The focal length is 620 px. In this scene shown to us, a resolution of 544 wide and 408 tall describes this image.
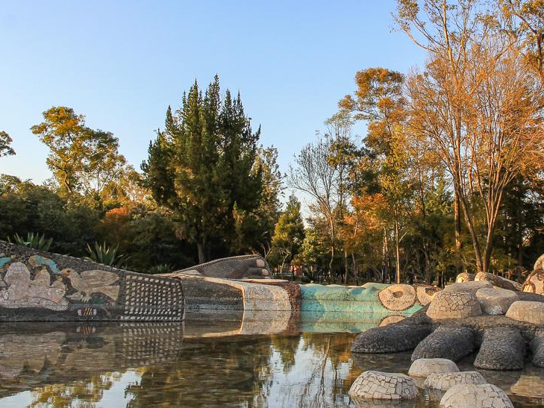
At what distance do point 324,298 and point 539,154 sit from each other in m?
8.79

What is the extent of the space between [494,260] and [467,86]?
23.5 ft

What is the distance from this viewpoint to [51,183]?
142 ft

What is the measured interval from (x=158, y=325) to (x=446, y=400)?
24.4ft

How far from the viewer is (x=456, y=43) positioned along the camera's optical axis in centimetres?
2108

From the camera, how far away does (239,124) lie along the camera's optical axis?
29.1 meters

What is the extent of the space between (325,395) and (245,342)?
371 centimetres

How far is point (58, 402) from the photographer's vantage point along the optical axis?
527 cm

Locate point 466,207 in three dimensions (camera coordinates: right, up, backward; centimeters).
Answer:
(627, -12, -1991)

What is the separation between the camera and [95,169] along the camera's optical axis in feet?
141

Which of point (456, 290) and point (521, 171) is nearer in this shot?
point (456, 290)

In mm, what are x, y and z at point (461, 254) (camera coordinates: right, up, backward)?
(6969, -1863, -22833)

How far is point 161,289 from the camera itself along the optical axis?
12425 millimetres

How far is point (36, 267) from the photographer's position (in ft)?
38.2

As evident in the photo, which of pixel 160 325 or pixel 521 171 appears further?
pixel 521 171

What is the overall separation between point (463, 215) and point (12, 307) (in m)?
17.6

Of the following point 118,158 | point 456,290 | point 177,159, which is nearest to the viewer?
point 456,290

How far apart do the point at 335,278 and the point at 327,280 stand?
1.82ft

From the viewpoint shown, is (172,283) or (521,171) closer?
(172,283)

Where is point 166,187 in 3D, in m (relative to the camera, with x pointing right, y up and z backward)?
(-4.64, 0.73, -27.63)

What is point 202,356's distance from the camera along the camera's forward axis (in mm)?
7905

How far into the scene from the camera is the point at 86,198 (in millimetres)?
35346

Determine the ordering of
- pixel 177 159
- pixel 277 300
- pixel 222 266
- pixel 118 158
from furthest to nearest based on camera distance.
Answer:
pixel 118 158, pixel 177 159, pixel 222 266, pixel 277 300
